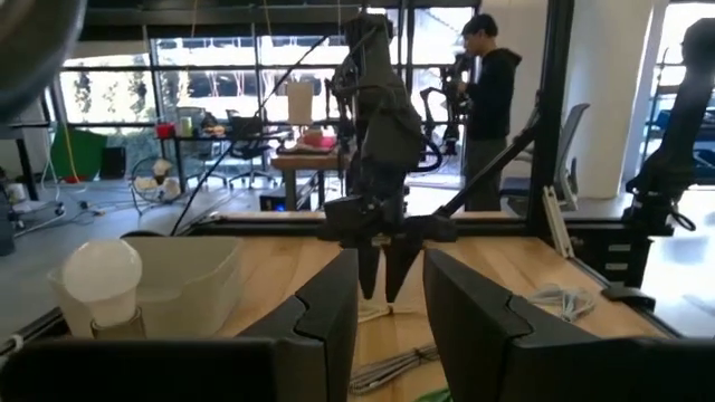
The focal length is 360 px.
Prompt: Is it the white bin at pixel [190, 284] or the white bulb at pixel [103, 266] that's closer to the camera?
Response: white bulb

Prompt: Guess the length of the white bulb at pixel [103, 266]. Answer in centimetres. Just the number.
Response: 7.3

